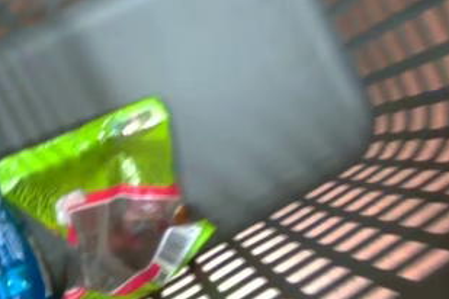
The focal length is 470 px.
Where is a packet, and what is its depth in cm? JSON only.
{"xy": [92, 182], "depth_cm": 36.3}
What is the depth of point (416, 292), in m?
0.215
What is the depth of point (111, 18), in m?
0.403
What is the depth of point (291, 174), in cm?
42.7
